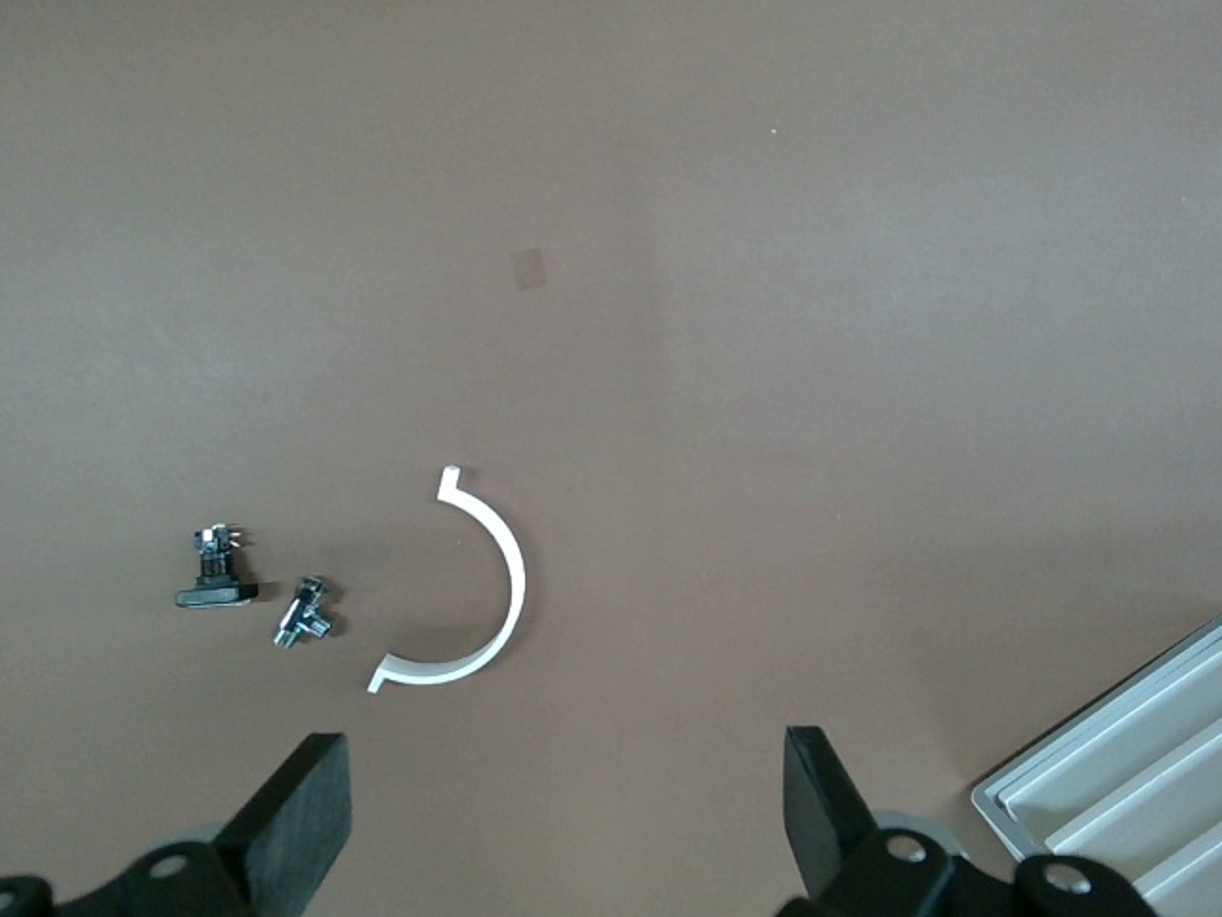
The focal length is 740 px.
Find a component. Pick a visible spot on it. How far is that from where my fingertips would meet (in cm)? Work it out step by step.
Where the fingertips would meet: at (570, 746), depth ~ 16.4 cm
Component: at (218, 587), depth ~ 59.6 cm
Ahead = object depth - fingertip depth = 59.6 - 16.4 = 43.2 cm
Right of the fingertips ~ -31.2 cm
Down from the fingertips ~ 3.6 cm
Total distance = sqrt(ahead**2 + right**2 + down**2) = sqrt(43.2**2 + (-31.2)**2 + 3.6**2) = 53.4 cm
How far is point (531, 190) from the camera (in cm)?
57.3
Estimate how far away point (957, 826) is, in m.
0.625
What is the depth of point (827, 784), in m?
0.124
